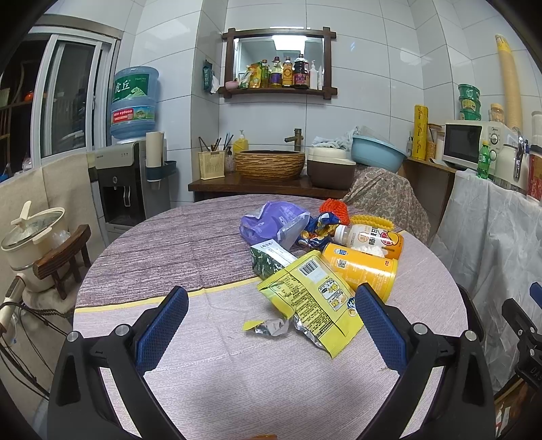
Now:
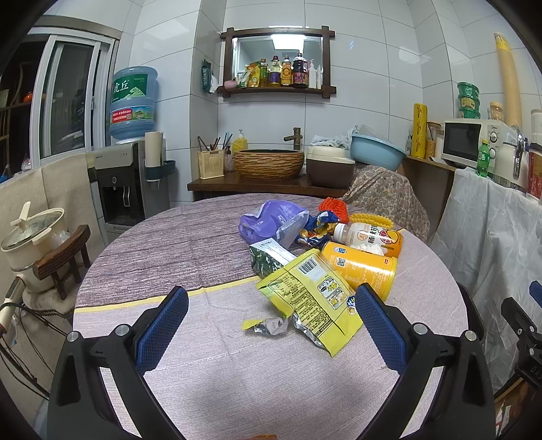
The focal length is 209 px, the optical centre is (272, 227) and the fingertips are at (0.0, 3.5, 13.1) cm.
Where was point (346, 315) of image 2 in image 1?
[346, 316]
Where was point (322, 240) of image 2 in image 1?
[323, 241]
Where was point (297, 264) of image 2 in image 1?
[298, 265]
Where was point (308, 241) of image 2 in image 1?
[309, 242]
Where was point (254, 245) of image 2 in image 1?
[255, 247]
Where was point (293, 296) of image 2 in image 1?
[294, 297]
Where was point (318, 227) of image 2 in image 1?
[319, 229]
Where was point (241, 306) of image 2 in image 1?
[242, 307]
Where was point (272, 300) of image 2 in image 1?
[273, 301]
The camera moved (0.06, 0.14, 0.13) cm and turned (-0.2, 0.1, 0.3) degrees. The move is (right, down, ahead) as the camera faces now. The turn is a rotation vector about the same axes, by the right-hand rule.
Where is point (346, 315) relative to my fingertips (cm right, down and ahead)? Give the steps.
In image 1: (346, 316)
Lens distortion: too large to triangulate
Depth ≈ 23.3 cm
Right of the camera ≈ 9.3 cm
Down from the camera ≈ 11.1 cm
From the fingertips = (right, down, depth) - fingertips = (9.3, 11.1, 23.3) - (0.0, 3.5, 13.1) = (9.3, 7.6, 10.2) cm
Would closing now pinch that exact spot? no
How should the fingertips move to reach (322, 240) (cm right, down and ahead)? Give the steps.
In image 1: (323, 241)
Lens distortion: small
With the camera's turn undone = (323, 241) rotated by (0.2, -0.1, -0.3) degrees = (323, 240)
Parallax in x = 323 - 322 = 1 px, too small to triangulate
Depth ≈ 37.5 cm
Right of the camera ≈ 9.2 cm
Down from the camera ≈ 2.5 cm
From the fingertips = (right, down, depth) - fingertips = (9.2, 2.5, 37.5) - (0.0, 3.5, 13.1) = (9.2, -1.0, 24.4) cm
Would closing now pinch that exact spot? no
